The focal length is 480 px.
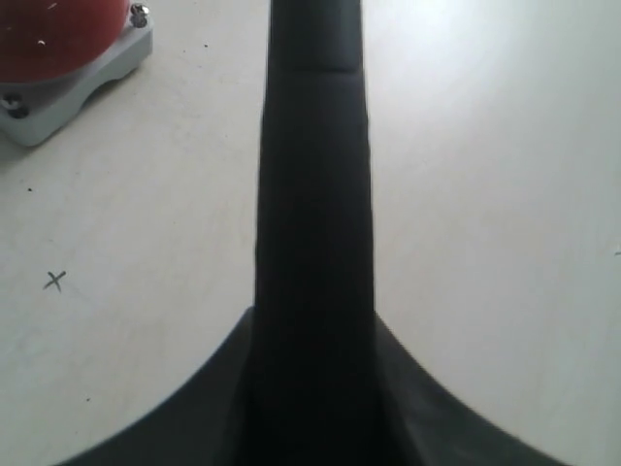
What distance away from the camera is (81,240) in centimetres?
21.4

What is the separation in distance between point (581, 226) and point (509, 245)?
6.7cm

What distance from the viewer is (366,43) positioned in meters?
0.313

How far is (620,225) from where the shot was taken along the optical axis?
1.118ft

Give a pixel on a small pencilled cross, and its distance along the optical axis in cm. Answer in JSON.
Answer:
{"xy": [55, 281], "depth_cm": 20.5}

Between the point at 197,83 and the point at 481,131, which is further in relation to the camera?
the point at 481,131

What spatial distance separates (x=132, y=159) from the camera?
9.22 inches

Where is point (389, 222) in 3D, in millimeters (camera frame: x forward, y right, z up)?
(274, 46, -7)

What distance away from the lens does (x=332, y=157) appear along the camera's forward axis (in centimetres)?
7.5

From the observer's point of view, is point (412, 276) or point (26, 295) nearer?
point (26, 295)

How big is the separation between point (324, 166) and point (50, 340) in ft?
0.572

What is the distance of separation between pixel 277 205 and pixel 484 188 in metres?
0.260

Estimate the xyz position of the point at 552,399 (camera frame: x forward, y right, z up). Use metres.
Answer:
(0.274, 0.138, -0.107)

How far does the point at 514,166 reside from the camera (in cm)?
32.4

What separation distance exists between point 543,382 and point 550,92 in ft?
0.690

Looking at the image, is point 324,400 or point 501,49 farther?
point 501,49

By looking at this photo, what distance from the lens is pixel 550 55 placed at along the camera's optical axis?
0.376m

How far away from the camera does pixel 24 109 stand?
19.9 cm
